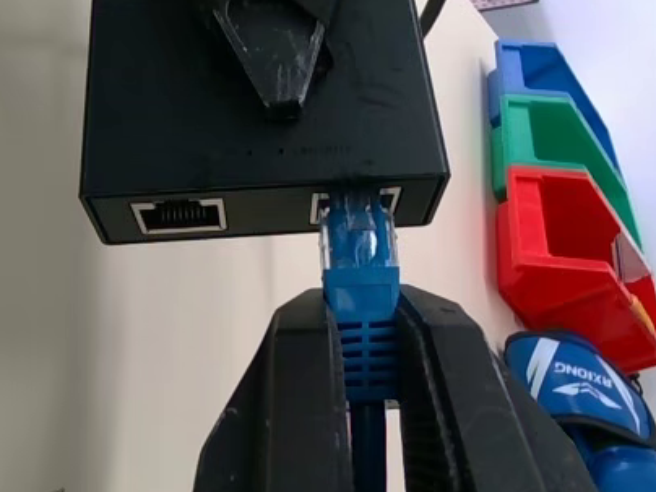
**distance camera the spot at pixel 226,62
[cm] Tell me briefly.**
About 11 cm from the camera.

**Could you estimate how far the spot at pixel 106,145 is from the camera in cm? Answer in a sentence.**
The camera is 11 cm from the spot at pixel 106,145.

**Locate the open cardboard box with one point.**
I can't answer that: there isn't an open cardboard box in the photo.

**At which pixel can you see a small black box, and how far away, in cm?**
254,103, 11 cm

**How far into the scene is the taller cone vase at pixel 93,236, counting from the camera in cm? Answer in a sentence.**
No taller cone vase in view, so I can't say.

